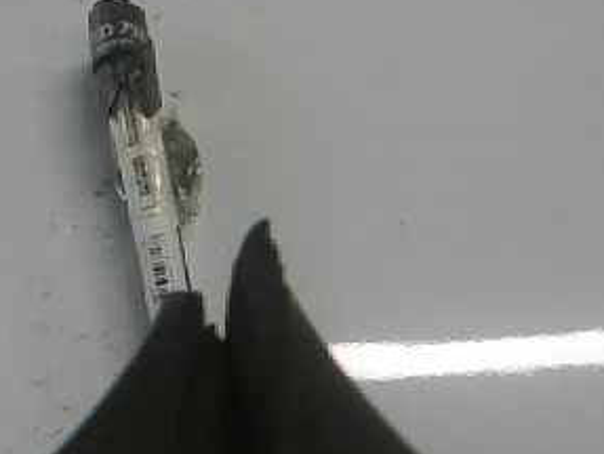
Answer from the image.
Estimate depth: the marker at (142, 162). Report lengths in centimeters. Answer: 32.7 centimeters
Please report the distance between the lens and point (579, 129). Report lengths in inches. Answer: 14.2 inches
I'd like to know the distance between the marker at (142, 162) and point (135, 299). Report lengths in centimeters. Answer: 4.8 centimeters
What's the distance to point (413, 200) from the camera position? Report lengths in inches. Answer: 13.9 inches
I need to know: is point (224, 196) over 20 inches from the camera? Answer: No
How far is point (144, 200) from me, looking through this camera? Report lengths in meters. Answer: 0.325 meters
